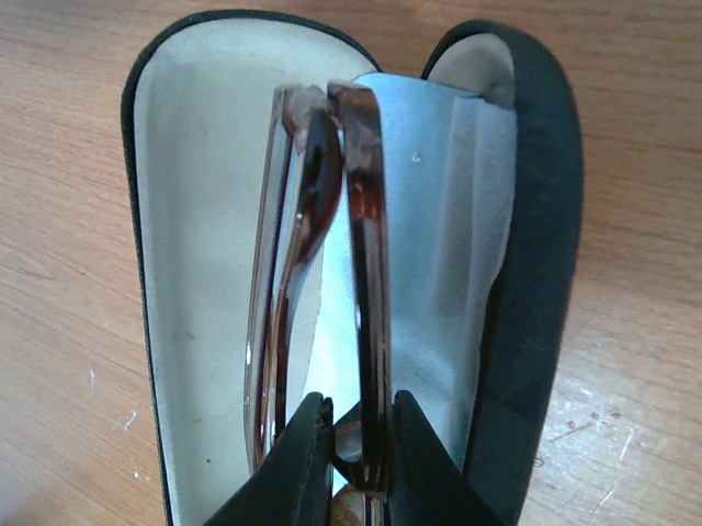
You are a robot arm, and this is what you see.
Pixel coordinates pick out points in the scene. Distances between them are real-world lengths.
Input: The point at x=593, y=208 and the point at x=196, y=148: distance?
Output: The point at x=196, y=148 lies at a distance from the point at x=593, y=208 of about 8.9 cm.
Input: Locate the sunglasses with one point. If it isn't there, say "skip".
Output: x=369, y=273
